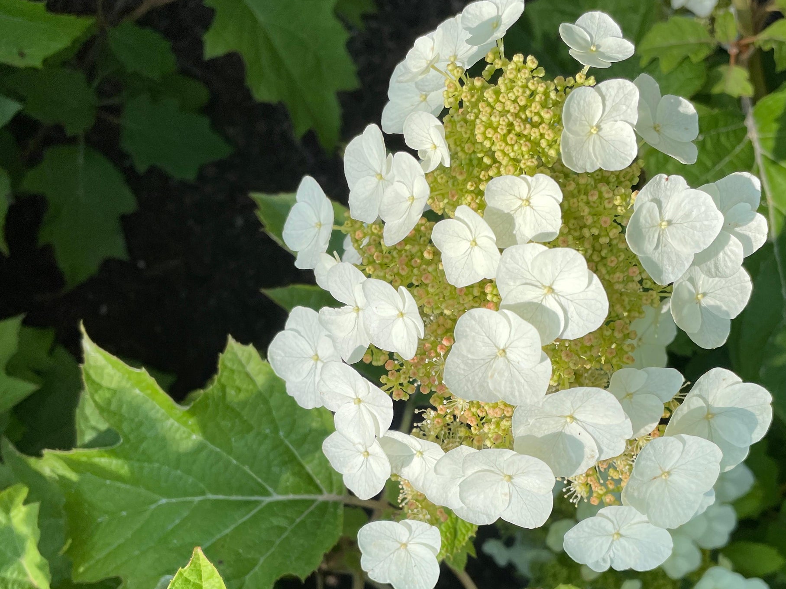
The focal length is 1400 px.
Q: Please report the distance between the lens and the white sterile floret @ 571,430.
A: 16 inches
Q: Please estimate how far the white sterile floret @ 571,430 lies from the young leaf @ 200,481.
A: 7 inches
Q: Looking at this photo, what's the depth of the young leaf @ 200,481?
A: 20 inches
Q: Check whether the distance from the camera to the spot at pixel 681,40 exceeds 50 inches.
A: No
Q: How much distance separates the camera from the spot at pixel 620,261?
A: 17 inches
Q: Work out how far the spot at pixel 507,139 is from the camera's viewpoint.
A: 16 inches
Q: Give the depth of the spot at pixel 720,150 relative to the camera.
A: 22 inches
